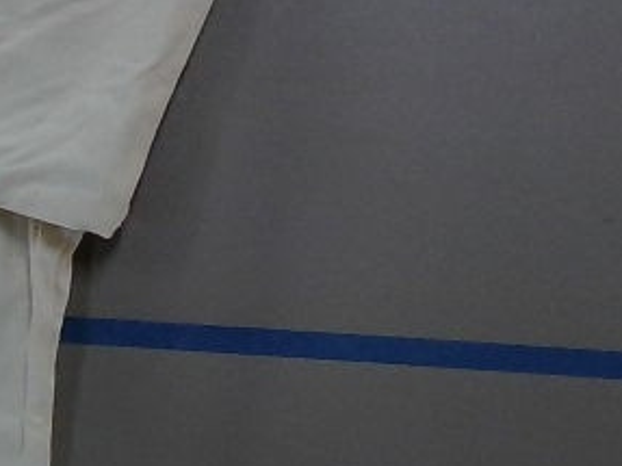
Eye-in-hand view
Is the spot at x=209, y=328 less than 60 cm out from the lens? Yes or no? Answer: Yes
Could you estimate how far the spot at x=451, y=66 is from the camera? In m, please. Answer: Approx. 0.377 m
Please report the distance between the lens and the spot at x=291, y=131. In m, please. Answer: Approx. 0.372 m
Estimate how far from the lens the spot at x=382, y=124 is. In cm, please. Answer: Approx. 37.4 cm
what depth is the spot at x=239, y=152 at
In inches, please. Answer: Approx. 14.6 in
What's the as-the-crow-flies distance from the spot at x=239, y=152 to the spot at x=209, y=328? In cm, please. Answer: Approx. 6.6 cm
